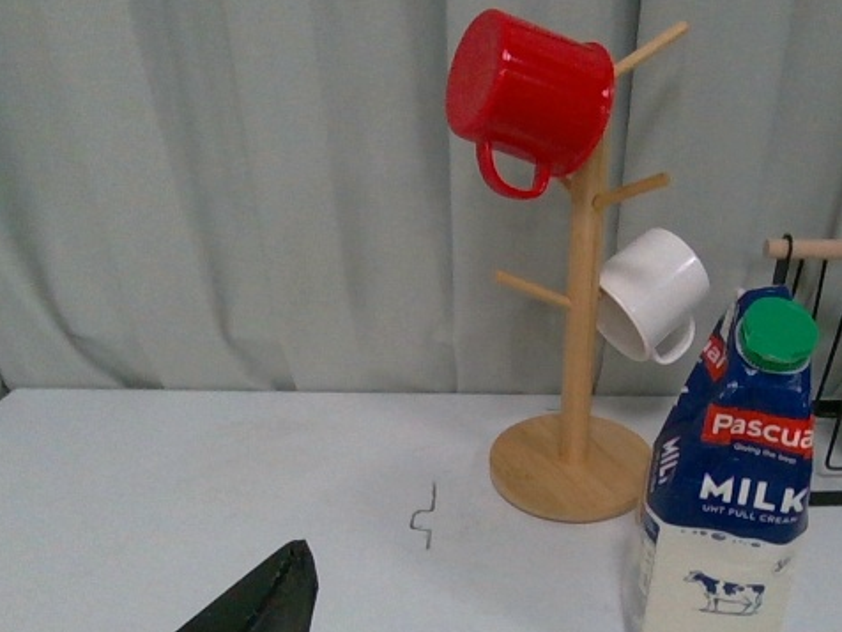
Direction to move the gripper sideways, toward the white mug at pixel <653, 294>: right.
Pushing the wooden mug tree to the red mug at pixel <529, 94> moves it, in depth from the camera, closer
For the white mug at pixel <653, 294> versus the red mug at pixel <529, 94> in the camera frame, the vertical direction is down.
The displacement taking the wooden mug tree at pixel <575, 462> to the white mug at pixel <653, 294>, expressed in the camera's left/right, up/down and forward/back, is 0.047 m to the right, 0.117 m up and 0.061 m back.
